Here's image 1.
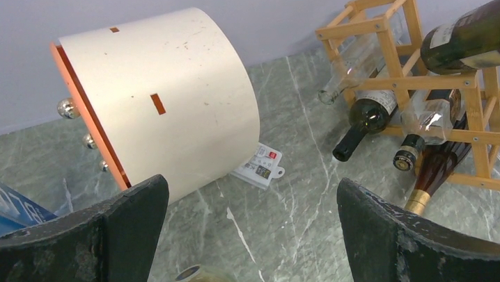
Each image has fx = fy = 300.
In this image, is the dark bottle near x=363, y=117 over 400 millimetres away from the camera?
Yes.

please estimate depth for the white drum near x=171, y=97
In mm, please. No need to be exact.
Looks like 314 millimetres.

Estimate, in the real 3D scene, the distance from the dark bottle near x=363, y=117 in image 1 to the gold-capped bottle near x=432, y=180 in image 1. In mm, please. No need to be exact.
I'd say 159 millimetres.

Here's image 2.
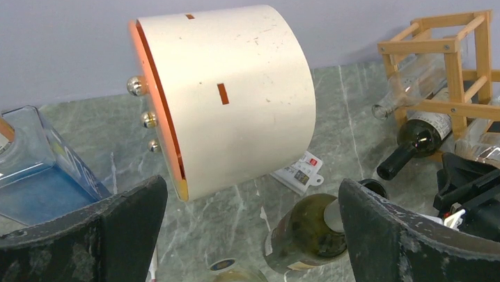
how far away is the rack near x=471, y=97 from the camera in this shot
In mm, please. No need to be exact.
476 millimetres.

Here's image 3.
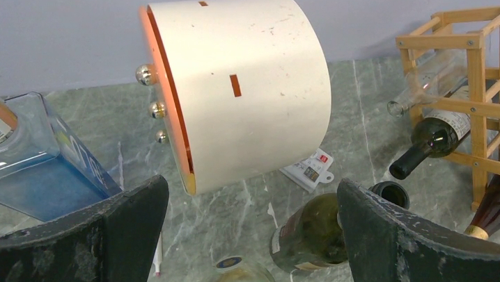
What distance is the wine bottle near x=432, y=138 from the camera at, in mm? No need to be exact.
Approximately 482 millimetres.

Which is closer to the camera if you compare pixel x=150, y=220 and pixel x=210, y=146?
Pixel x=150, y=220, I think.

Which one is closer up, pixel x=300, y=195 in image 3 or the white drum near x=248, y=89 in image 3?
The white drum near x=248, y=89 in image 3 sits closer.

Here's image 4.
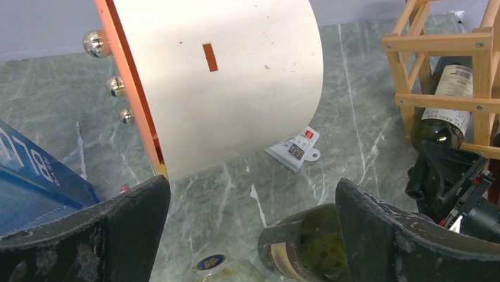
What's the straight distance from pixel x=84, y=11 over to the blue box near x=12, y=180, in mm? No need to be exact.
It comes to 316 millimetres.

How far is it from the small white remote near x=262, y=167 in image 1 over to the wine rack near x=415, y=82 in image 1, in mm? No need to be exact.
I get 291 millimetres.

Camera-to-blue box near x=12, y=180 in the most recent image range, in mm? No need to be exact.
199 millimetres.

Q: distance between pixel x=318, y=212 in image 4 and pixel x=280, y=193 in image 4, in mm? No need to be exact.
That's roughly 209 millimetres.

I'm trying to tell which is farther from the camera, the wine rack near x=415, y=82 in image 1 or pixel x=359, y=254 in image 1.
The wine rack near x=415, y=82 in image 1, I'd say.

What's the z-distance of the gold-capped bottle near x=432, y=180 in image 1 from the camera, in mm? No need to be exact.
501 millimetres.

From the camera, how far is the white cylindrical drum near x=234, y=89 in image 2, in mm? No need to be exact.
It's 314 millimetres away.

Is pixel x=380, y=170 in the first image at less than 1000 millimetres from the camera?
Yes.

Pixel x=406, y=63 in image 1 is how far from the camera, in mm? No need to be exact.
Estimated at 513 millimetres.

